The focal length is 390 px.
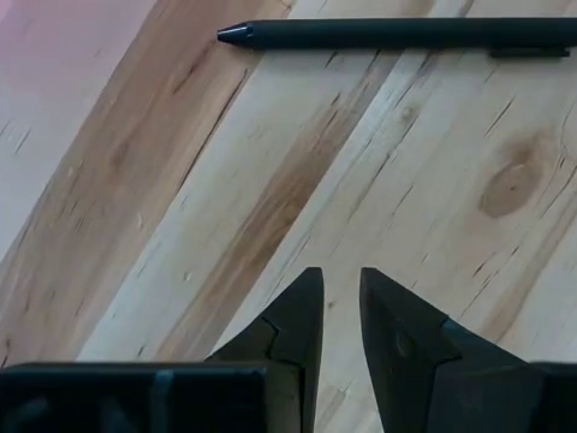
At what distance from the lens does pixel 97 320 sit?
0.526 feet

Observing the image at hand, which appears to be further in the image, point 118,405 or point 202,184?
point 202,184

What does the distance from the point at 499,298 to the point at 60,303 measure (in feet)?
0.583

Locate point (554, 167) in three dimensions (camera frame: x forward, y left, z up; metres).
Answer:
(0.149, -0.107, 0.020)

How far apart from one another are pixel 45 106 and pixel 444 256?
0.546 feet

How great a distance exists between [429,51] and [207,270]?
4.79 inches

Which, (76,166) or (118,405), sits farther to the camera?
(76,166)

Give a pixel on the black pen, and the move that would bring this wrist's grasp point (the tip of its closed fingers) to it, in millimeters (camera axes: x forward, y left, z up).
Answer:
[417,34], offset (33, -31, 87)

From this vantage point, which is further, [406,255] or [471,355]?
[406,255]

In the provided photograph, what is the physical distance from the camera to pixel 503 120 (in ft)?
0.486

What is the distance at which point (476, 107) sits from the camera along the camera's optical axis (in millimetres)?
148

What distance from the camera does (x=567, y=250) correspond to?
0.151 meters

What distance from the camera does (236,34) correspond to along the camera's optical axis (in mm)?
144

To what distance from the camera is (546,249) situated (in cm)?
15.2

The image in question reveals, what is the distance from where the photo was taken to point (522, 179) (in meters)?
0.150

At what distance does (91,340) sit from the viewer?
0.161 meters

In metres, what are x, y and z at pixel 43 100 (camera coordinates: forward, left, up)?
(0.154, 0.093, 0.044)

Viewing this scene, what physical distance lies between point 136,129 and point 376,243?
0.104 meters
